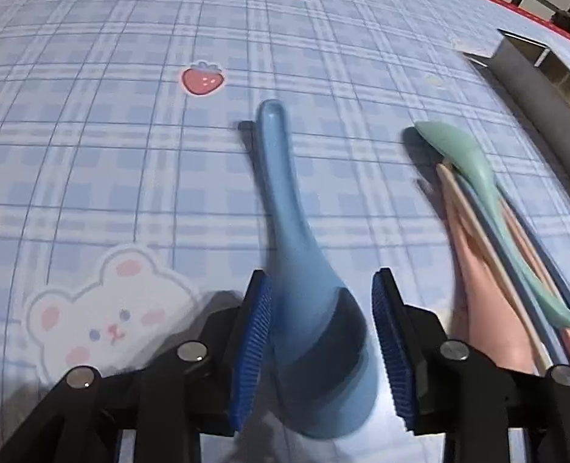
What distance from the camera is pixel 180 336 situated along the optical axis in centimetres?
12.8

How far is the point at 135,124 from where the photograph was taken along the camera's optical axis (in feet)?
0.56

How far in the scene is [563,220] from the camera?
0.689ft

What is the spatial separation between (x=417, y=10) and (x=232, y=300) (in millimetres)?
362

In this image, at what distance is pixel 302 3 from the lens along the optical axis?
0.905ft

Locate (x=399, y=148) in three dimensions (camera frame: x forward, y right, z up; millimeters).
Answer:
(204, 65, 47)

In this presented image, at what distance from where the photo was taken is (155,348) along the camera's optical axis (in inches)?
4.88

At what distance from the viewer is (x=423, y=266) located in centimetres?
16.6

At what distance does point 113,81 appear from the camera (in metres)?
0.18

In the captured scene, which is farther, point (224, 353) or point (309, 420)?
point (309, 420)

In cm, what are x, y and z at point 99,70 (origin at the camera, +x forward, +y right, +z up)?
(18.5, -11.1, 8.9)

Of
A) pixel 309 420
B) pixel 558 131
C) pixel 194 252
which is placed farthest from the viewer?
pixel 558 131

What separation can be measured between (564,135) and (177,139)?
11.31 inches

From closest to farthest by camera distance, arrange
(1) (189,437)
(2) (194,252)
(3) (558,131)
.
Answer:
1. (1) (189,437)
2. (2) (194,252)
3. (3) (558,131)

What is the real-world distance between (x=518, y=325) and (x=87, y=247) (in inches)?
7.29

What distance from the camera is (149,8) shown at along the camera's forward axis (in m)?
0.23

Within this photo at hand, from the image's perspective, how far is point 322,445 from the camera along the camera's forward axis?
0.387 feet

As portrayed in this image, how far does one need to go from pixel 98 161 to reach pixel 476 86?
29.0 centimetres

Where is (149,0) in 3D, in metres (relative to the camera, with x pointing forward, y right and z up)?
(0.234, -0.109, 0.172)

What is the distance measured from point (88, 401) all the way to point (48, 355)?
67 millimetres

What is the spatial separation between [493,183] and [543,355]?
0.10 metres

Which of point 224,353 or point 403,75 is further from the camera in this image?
point 403,75
